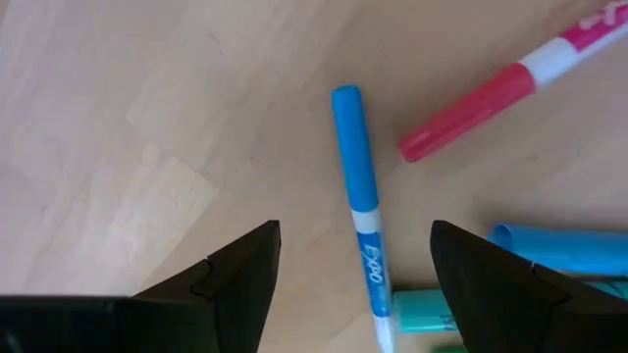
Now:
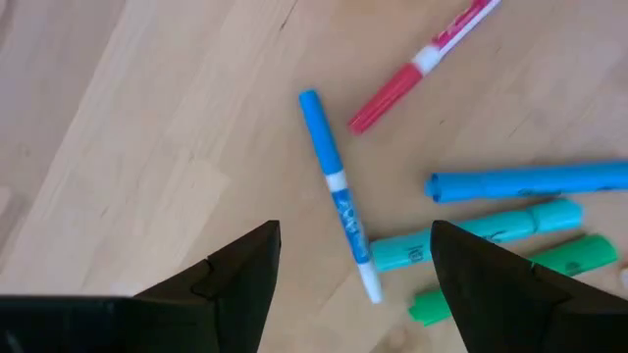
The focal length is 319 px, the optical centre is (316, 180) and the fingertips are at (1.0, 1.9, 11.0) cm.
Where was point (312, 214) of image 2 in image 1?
[325, 249]
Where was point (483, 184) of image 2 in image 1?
[566, 247]
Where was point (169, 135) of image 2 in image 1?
[131, 122]
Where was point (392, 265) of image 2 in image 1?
[420, 329]
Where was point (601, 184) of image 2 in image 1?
out of view
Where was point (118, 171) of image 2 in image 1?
[59, 160]
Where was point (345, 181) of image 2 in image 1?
[379, 222]
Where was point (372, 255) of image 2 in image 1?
[396, 312]
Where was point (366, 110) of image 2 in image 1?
[433, 126]
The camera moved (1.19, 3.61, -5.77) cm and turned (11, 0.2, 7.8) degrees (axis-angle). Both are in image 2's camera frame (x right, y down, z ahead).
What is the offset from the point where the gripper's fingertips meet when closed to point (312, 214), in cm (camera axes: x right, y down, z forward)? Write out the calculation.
Same point in image 1: (325, 249)
Lens distortion: small
With the camera's turn undone = (325, 249) rotated by (-11, -0.2, -7.8) degrees = (339, 315)
Parallax in y = 315 - 214 = 101 px
Pixels from centre = 315 - 180 = 135 px
Depth = (focal length * move down - pixels from centre * move ahead) / parallax = (319 * 3.61 - 135 * (-5.77)) / 101 = (1151.59 - (-778.95)) / 101 = 1930.54 / 101 = 19.1 cm
Right of the camera = (x - centre x) * depth / focal length = (312 - 316) * 19.1 / 319 = -0.2 cm
Down from the camera = (y - centre y) * depth / focal length = (214 - 180) * 19.1 / 319 = 2.0 cm
From the fingertips = (right, down, depth) - fingertips = (-0.2, 2.0, 19.1) - (1.0, 1.9, 11.0) = (-1.2, 0.1, 8.1) cm
Between the fingers? no
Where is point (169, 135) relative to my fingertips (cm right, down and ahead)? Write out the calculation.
Same point in image 1: (131, 122)
Lens distortion: small
With the camera's turn undone = (131, 122) rotated by (-11, -0.2, -7.8) degrees = (129, 209)
Parallax in y = 209 - 135 = 74 px
Pixels from centre = 209 - 180 = 29 px
Depth = (focal length * move down - pixels from centre * move ahead) / parallax = (319 * 3.61 - 29 * (-5.77)) / 74 = (1151.59 - (-167.33)) / 74 = 1318.92 / 74 = 17.8 cm
Right of the camera = (x - centre x) * depth / focal length = (169 - 316) * 17.8 / 319 = -8.2 cm
Down from the camera = (y - centre y) * depth / focal length = (135 - 180) * 17.8 / 319 = -2.5 cm
From the fingertips = (right, down, depth) - fingertips = (-8.2, -2.5, 17.8) - (1.0, 1.9, 11.0) = (-9.2, -4.4, 6.8) cm
Between the fingers? no
